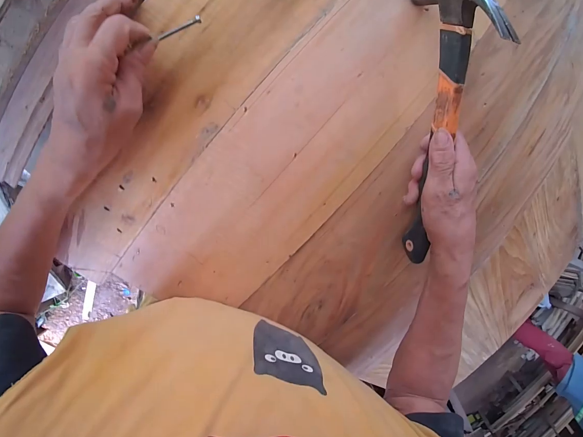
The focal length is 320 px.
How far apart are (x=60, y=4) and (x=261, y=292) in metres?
0.409

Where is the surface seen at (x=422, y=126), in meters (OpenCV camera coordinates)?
(0.157, -0.104, 0.337)

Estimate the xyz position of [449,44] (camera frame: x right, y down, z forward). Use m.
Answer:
(0.157, -0.160, 0.240)

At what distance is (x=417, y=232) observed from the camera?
1.181ft

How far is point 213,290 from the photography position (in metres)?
0.370

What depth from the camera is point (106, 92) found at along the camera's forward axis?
0.182 m

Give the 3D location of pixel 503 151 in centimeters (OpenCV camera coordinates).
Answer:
(31.9, -9.1, 38.5)

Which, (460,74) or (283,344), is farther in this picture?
(283,344)

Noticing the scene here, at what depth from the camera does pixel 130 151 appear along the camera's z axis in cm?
27.4

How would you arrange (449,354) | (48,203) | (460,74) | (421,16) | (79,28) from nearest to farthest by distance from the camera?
1. (79,28)
2. (48,203)
3. (460,74)
4. (421,16)
5. (449,354)

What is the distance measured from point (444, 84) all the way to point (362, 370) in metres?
0.483

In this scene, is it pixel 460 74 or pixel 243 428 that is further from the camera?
pixel 460 74

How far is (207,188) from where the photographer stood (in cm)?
31.0

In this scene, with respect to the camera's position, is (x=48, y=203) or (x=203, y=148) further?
(x=203, y=148)

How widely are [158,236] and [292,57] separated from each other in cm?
23.1

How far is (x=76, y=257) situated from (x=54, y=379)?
0.623ft

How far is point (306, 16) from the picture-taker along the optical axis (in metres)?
0.256

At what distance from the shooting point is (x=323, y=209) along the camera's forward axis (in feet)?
1.155

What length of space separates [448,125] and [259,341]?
0.930 feet

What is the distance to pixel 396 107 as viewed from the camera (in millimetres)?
319

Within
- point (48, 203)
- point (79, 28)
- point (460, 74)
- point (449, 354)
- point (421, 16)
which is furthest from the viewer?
point (449, 354)

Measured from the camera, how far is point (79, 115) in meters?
0.180

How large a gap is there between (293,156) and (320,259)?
13.5cm
